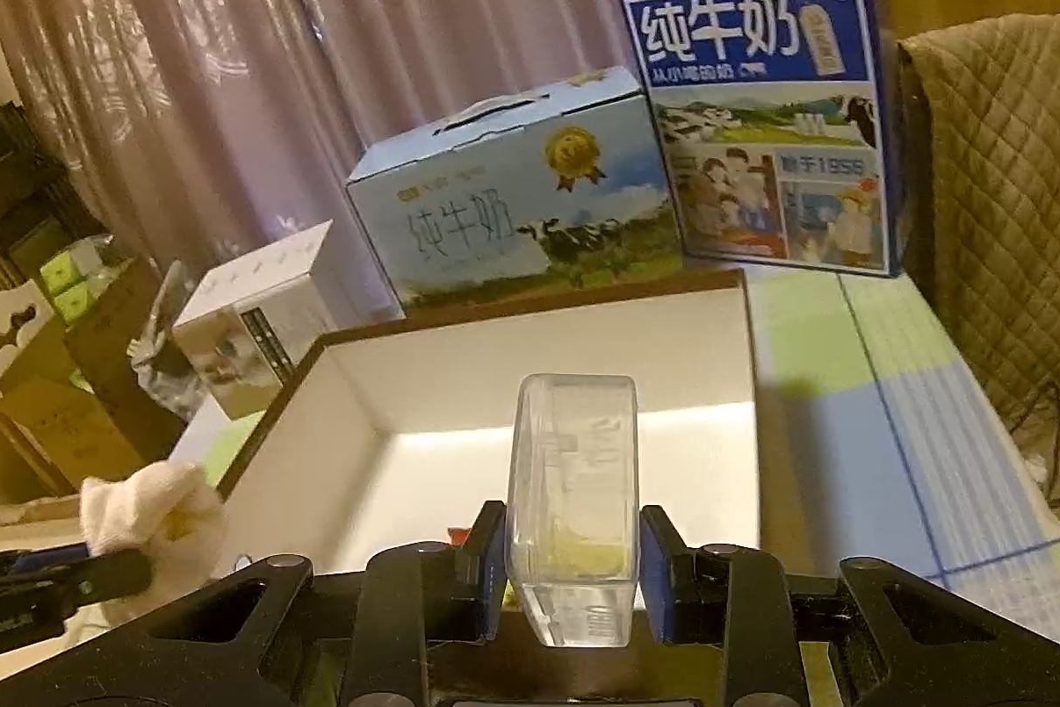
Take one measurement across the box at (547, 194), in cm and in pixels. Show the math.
Actual size ≈ 27.3 cm
Endpoints: (372, 242), (662, 164)
Size in pixels = √((662 − 372)² + (242 − 164)²) = 300 px
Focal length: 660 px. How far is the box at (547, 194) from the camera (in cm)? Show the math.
Depth = focal length × actual size / size in pixels = 660 × 27.3 / 300 = 60.1 cm
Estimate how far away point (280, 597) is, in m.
0.079
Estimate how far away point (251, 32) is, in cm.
130.3
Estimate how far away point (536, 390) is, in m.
0.155
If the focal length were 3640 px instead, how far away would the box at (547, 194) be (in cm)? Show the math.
Depth = focal length × actual size / size in pixels = 3640 × 27.3 / 300 = 331.2 cm
